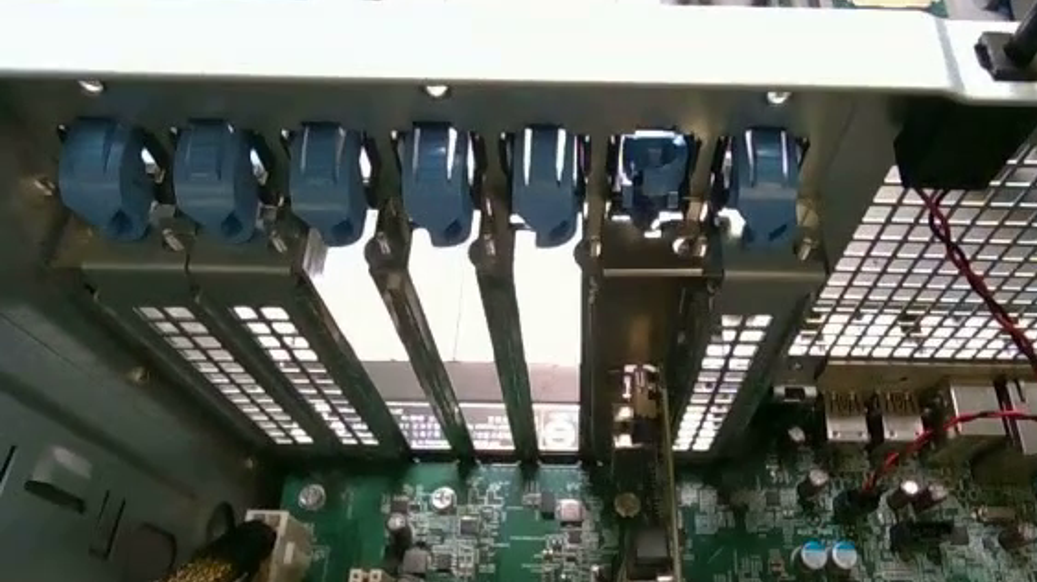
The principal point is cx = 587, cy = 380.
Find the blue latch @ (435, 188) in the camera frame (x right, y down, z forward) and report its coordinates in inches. -1.1, -1.3, 5.1
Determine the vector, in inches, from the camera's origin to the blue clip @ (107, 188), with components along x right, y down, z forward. -3.4, -1.4, 5.1
